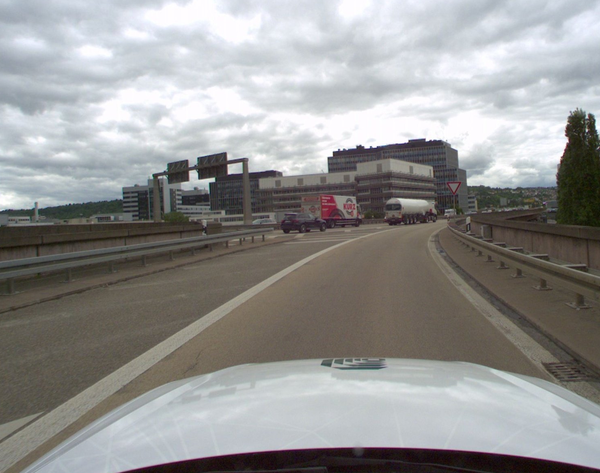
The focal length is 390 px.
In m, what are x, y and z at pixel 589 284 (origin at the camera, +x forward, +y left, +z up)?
(4.56, -3.63, -0.60)

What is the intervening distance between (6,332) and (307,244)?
1442 centimetres

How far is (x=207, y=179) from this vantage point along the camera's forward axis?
43.2m

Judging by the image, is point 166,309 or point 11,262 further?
point 11,262

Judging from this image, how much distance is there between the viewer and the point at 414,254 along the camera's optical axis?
13650 millimetres

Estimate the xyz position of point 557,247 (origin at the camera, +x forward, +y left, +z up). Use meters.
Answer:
(8.21, -5.78, -0.26)

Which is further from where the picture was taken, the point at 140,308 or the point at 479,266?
the point at 479,266

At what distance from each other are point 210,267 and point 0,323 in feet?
19.0

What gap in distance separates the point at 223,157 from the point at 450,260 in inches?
1306

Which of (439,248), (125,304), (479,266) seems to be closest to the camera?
(125,304)

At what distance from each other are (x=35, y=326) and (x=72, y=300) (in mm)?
1937

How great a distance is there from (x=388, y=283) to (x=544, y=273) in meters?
3.22

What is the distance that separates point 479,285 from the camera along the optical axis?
7.73m

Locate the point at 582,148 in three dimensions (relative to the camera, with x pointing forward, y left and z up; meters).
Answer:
(46.64, -36.91, 11.30)

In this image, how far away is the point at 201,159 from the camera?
43.6 meters

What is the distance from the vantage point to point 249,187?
129ft

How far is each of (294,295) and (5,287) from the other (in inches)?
237

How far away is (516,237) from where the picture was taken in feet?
37.0

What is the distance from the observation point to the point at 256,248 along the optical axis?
1744 cm

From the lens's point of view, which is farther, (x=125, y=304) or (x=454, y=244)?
(x=454, y=244)

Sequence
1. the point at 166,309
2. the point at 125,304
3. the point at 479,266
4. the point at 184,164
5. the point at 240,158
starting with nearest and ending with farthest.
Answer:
1. the point at 166,309
2. the point at 125,304
3. the point at 479,266
4. the point at 240,158
5. the point at 184,164

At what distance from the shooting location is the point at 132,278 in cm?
1005

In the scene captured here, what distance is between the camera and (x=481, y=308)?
19.7 ft
